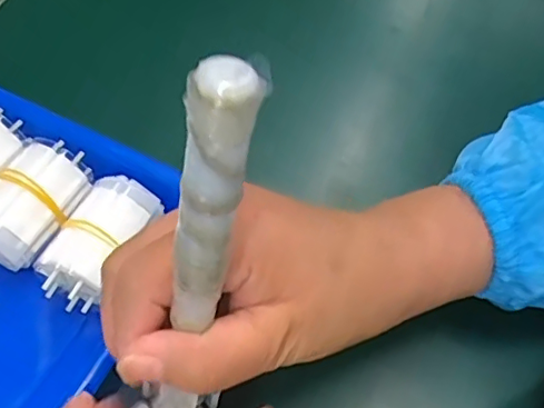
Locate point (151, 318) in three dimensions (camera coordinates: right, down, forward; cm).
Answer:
(-4.2, 4.0, 21.8)

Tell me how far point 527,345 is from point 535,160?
9.7 centimetres

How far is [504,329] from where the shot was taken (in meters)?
0.313

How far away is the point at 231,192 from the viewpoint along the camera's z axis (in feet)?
0.557

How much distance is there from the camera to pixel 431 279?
0.837 feet

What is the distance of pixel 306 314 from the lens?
222 mm

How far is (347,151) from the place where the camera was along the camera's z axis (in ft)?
2.131

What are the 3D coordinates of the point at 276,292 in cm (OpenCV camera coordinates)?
(0.2, 3.1, 21.9)

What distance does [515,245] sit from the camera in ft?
0.884

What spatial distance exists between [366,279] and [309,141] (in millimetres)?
426

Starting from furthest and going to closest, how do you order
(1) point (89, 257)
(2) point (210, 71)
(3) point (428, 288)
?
(1) point (89, 257) > (3) point (428, 288) > (2) point (210, 71)

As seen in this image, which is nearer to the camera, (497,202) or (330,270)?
(330,270)

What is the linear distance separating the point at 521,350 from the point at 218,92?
0.781ft

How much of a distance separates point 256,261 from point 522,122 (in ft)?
0.543

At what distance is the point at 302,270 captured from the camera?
22.1 centimetres

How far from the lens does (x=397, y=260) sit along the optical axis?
24.4 cm

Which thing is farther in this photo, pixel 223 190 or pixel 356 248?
pixel 356 248

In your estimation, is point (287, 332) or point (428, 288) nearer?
point (287, 332)

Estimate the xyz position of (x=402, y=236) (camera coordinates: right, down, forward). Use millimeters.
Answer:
(53, 13, 253)

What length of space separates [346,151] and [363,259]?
0.425m

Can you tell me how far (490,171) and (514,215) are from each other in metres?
0.027

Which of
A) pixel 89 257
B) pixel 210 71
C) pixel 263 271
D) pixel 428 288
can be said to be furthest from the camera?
pixel 89 257

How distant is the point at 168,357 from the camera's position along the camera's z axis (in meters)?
0.210
